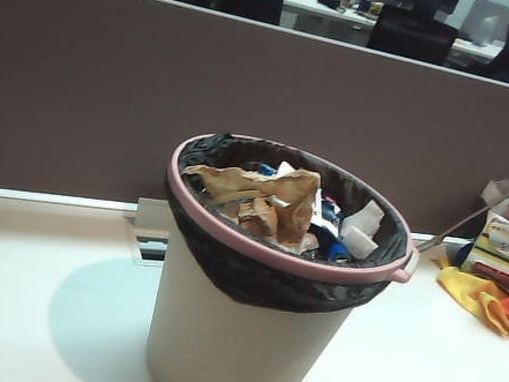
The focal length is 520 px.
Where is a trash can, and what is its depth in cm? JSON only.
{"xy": [247, 313], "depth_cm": 48.2}
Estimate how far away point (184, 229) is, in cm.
48.3
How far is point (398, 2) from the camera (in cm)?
316.3
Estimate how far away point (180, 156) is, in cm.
52.2
